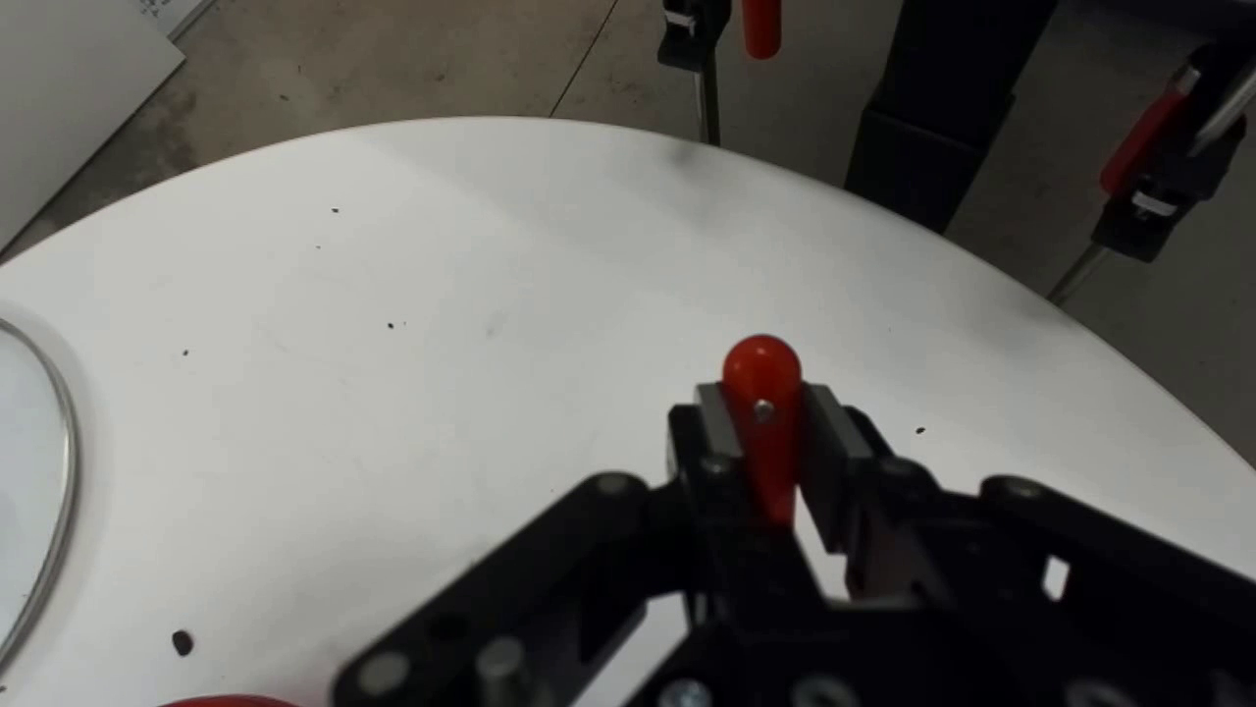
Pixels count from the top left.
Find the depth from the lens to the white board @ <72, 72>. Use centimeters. 133.3 cm
